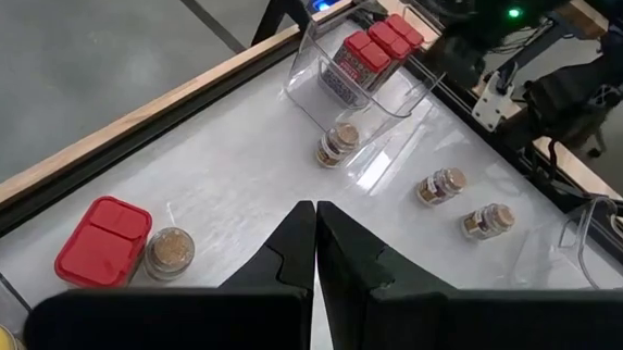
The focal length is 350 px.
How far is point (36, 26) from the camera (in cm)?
139.3
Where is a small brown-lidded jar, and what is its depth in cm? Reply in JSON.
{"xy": [443, 185], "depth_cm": 47.4}
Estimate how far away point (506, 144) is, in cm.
61.4
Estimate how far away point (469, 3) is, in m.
0.37
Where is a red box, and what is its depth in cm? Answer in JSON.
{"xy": [98, 259], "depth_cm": 25.1}
